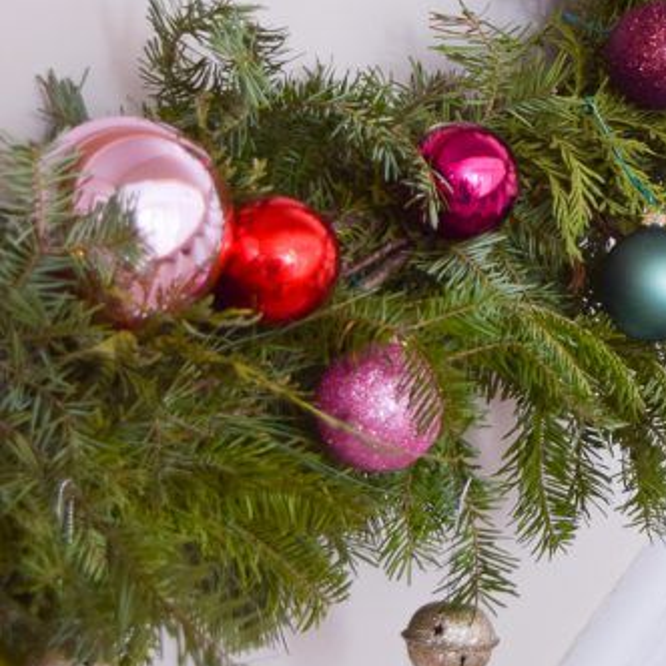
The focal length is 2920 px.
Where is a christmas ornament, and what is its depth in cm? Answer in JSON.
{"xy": [147, 205], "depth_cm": 119.6}
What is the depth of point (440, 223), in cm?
136.3
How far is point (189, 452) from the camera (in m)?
1.20
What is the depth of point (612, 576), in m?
1.66
